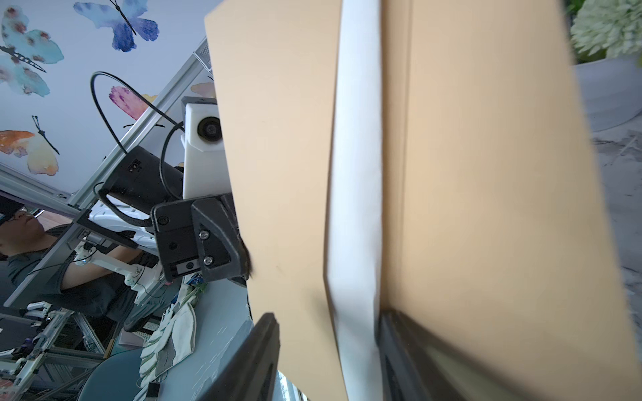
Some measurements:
Camera-to-white strip at (355, 176) range, in millimeters? Approximately 73 mm.
sideways and vertical correction to aim the gripper at the white strip at (355, 176), in millimeters? Right by 10 mm / up by 61 mm.
